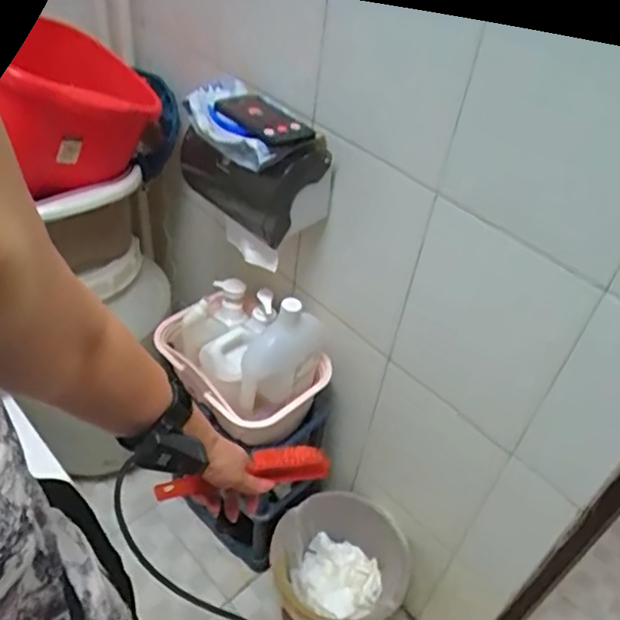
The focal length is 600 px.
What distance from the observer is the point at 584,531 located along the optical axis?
39.20 inches

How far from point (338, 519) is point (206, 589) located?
1.143 ft

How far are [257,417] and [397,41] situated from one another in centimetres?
60.3

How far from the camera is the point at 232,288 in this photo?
1.11m

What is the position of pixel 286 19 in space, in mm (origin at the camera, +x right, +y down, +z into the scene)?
(-36, -441, 908)

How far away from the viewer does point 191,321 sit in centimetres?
106.0

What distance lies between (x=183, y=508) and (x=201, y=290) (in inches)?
20.35

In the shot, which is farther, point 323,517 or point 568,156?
point 323,517

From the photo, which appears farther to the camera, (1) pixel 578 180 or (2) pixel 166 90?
(2) pixel 166 90

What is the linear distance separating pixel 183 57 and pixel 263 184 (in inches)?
15.49

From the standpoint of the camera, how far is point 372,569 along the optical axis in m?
1.19

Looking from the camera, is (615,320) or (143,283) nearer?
(615,320)

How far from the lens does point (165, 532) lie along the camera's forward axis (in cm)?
138.1

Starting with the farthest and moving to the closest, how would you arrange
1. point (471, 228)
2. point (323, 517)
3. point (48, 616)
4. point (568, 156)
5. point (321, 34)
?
point (323, 517)
point (321, 34)
point (471, 228)
point (568, 156)
point (48, 616)

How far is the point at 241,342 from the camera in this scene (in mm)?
1024

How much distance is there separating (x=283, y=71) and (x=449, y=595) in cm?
100.6

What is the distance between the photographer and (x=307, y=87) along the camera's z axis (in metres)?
0.93

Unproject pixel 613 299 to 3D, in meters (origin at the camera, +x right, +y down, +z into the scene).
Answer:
(0.336, -0.011, 0.663)

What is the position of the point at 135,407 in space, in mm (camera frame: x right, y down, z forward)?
(-146, 82, 501)

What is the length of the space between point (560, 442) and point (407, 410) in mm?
263

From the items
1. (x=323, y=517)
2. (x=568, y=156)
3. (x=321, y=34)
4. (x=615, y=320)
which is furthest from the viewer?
(x=323, y=517)

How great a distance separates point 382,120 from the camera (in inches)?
31.67

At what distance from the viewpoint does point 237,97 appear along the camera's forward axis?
910mm
